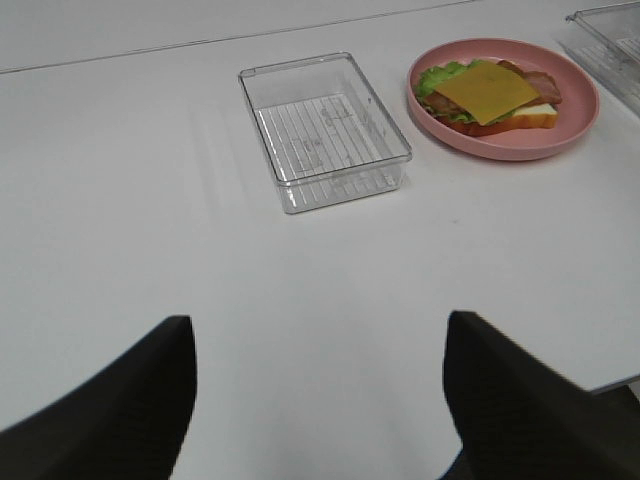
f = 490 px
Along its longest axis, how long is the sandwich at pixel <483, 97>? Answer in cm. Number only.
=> 16.0
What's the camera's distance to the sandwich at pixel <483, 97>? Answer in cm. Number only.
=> 54.3
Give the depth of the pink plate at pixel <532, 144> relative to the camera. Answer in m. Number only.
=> 0.536
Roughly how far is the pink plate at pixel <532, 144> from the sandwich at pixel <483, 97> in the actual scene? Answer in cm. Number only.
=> 7.3
